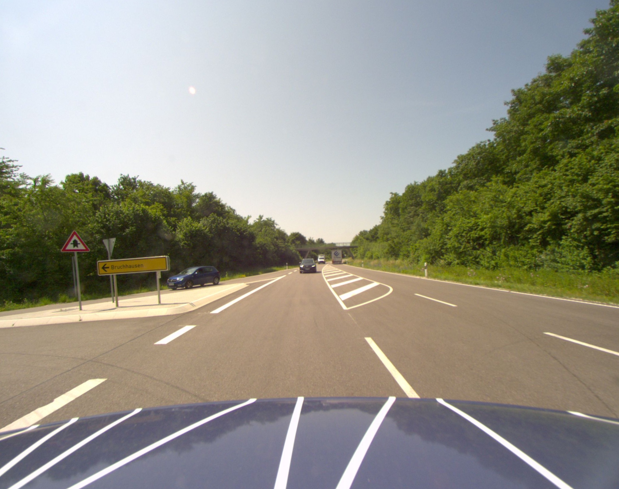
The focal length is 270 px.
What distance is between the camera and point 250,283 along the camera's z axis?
19.6m

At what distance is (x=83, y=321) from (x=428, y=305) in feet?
36.1

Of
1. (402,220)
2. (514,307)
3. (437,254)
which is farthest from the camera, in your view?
(402,220)

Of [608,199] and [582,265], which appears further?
[582,265]

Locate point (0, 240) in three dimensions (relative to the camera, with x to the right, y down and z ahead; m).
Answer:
(-19.50, -0.21, 16.46)

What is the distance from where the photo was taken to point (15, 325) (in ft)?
25.8

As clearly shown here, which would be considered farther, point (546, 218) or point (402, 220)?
point (402, 220)

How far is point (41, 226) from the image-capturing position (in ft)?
61.1

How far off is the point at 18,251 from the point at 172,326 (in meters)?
17.3

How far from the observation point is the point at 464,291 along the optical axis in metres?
12.4

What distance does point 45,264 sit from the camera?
57.3 feet

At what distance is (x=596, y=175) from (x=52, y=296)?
3181 cm

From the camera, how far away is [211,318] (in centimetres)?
792

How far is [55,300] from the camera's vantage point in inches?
678

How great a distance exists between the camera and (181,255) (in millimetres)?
26657

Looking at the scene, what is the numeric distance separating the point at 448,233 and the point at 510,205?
7.88m

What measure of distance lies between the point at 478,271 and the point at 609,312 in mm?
11099

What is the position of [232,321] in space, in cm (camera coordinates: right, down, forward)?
(-216, 217, 738)

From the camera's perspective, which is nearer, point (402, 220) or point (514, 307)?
point (514, 307)

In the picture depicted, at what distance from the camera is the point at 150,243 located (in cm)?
2343

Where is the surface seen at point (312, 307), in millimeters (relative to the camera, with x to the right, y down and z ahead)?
(91, 2195, 9216)

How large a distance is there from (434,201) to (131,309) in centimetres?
5235

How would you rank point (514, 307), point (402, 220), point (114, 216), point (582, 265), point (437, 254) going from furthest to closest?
1. point (402, 220)
2. point (437, 254)
3. point (114, 216)
4. point (582, 265)
5. point (514, 307)
